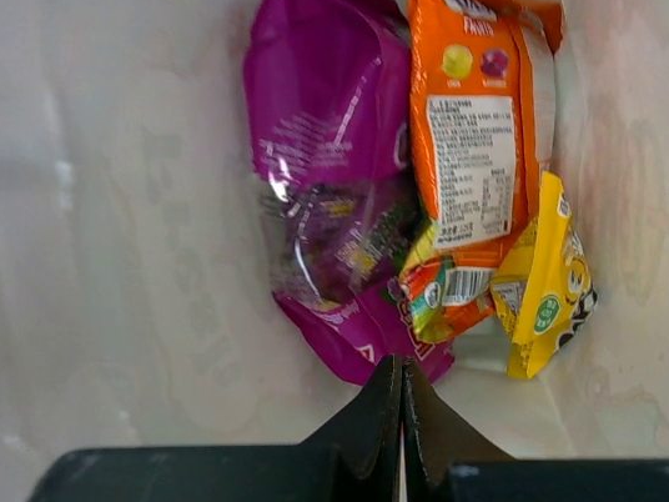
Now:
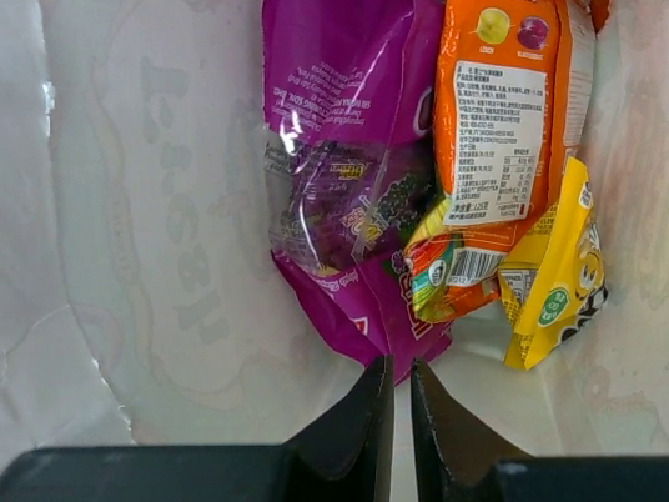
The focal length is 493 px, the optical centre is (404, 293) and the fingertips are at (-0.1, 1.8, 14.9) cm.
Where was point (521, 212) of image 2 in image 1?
[505, 228]
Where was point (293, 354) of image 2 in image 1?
[303, 388]
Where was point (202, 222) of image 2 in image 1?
[207, 272]
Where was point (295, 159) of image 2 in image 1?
[286, 203]
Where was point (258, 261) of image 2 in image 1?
[262, 303]
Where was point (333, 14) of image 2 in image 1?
[310, 66]
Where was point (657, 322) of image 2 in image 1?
[645, 317]
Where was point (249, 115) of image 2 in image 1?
[239, 168]
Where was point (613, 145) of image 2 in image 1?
[583, 156]
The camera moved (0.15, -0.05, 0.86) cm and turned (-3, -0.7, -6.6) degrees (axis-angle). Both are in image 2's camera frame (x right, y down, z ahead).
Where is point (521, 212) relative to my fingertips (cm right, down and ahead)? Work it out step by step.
Same point in image 1: (505, 228)
Lens distortion: small
Without the rotation = (505, 228) rotated by (3, 0.7, 6.6) degrees = (520, 214)
Parallax in y = 214 - 212 = 2 px, too small to triangulate
Depth: about 20.3 cm
Right of the camera = (x - centre x) * depth / focal length = (521 - 404) * 20.3 / 493 = 4.8 cm
Down from the camera = (y - centre y) * depth / focal length = (212 - 293) * 20.3 / 493 = -3.3 cm
Offset = (right, down, depth) - fingertips = (4.8, -3.3, 20.3) - (-0.1, 1.8, 14.9) = (4.9, -5.1, 5.4) cm
Between the fingers? no
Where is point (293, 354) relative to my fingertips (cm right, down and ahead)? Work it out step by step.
Same point in image 1: (303, 388)
Lens distortion: small
Without the rotation = (303, 388) rotated by (3, 0.7, 6.6) degrees = (301, 350)
Parallax in x = 301 - 293 = 8 px, too small to triangulate
Depth: about 19.7 cm
Right of the camera = (x - centre x) * depth / focal length = (293 - 404) * 19.7 / 493 = -4.4 cm
Down from the camera = (y - centre y) * depth / focal length = (354 - 293) * 19.7 / 493 = 2.4 cm
Offset = (right, down, depth) - fingertips = (-4.4, 2.4, 19.7) - (-0.1, 1.8, 14.9) = (-4.3, 0.6, 4.8) cm
Between the fingers? no
